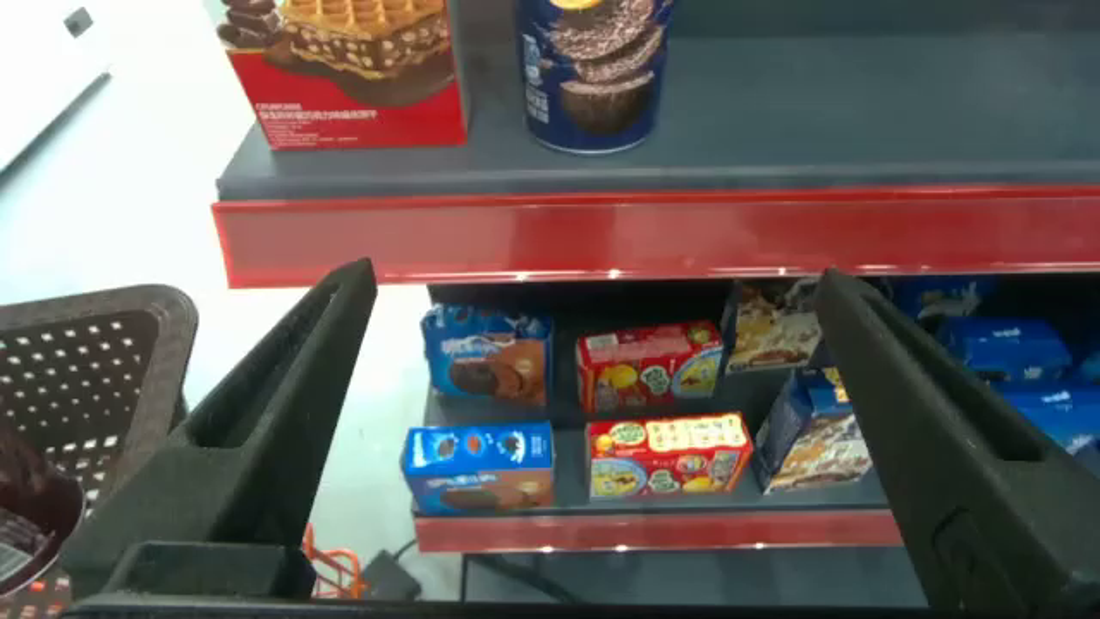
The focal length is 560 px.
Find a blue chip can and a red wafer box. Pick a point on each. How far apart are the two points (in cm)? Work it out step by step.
Blue chip can: at (592, 69), depth ≈ 23.5 cm
Red wafer box: at (353, 69), depth ≈ 23.8 cm
Gap across the image ≈ 10.2 cm
Depth gap = 23.8 - 23.5 = 0.3 cm
Distance = sqrt(gap across the image^2 + depth gap^2) = sqrt(10.2^2 + 0.3^2) = 10.2 cm
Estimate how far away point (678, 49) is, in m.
0.328
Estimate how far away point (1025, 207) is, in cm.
24.5
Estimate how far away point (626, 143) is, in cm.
26.3
